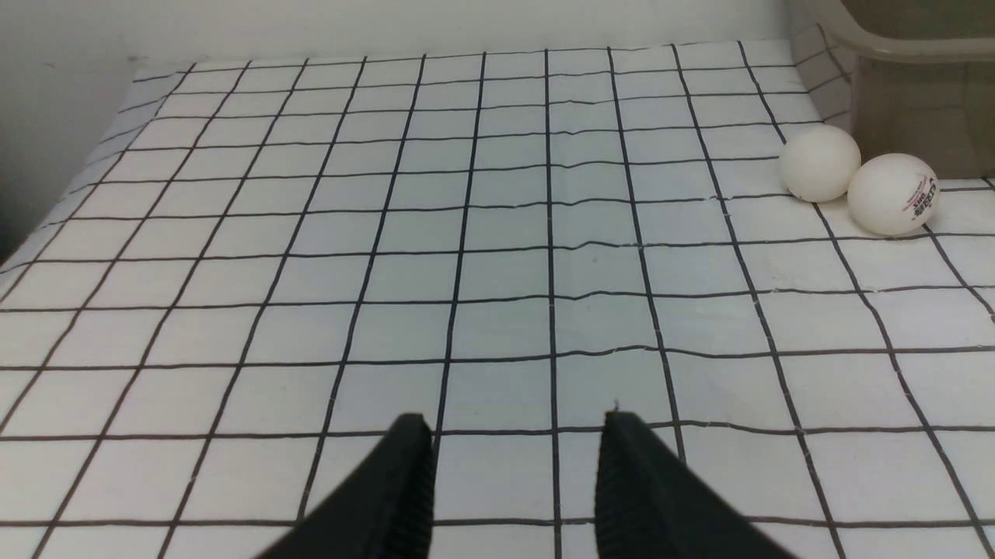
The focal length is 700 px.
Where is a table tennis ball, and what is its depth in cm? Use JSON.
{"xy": [820, 156], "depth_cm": 37.1}
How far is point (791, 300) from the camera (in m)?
0.335
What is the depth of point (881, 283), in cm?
33.9
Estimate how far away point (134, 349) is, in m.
0.337
